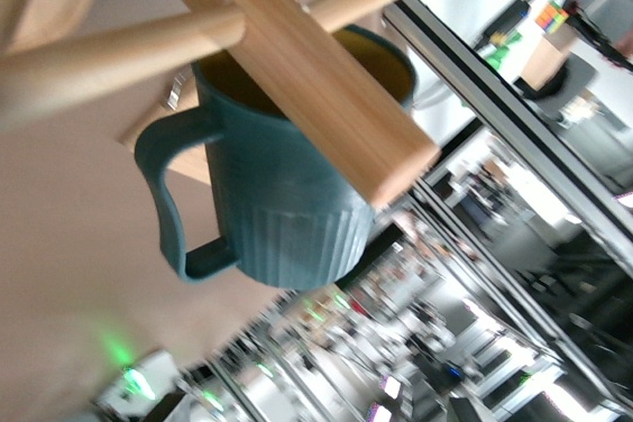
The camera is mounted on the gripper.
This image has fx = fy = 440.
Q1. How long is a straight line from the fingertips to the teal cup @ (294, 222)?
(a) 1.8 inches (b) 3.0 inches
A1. (b)

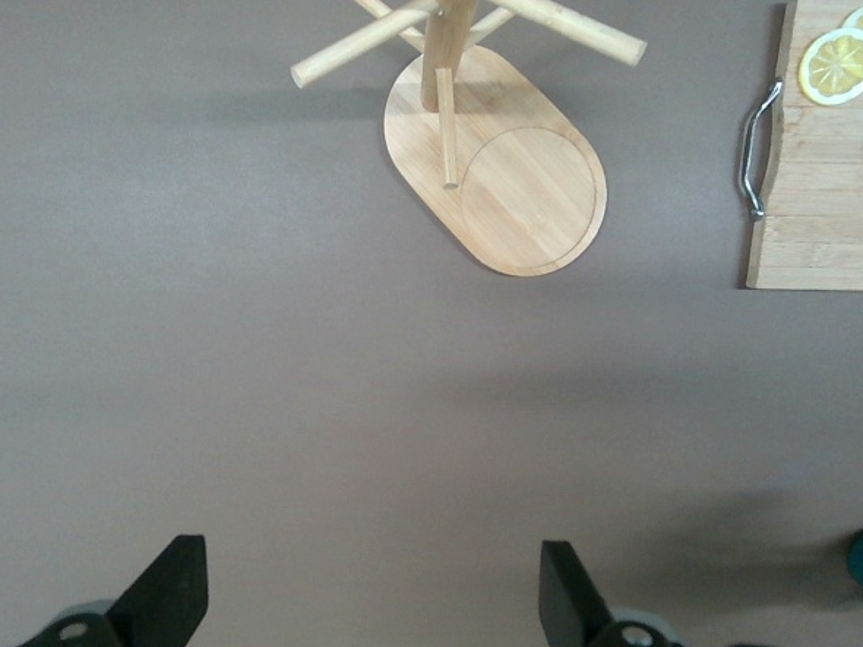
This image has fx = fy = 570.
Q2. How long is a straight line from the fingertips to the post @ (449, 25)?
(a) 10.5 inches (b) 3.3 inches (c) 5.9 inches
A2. (a)

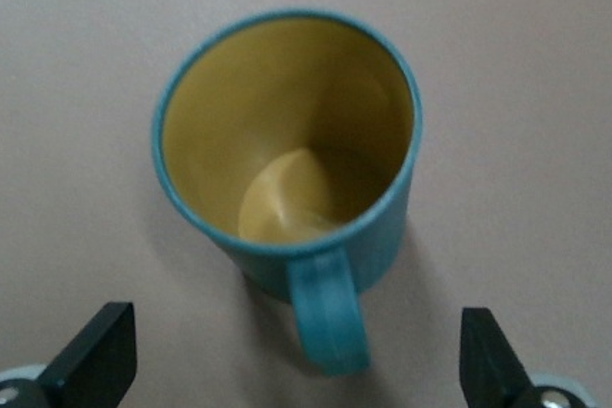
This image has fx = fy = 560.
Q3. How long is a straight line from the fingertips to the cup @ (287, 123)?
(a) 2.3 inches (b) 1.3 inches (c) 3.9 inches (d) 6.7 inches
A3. (c)

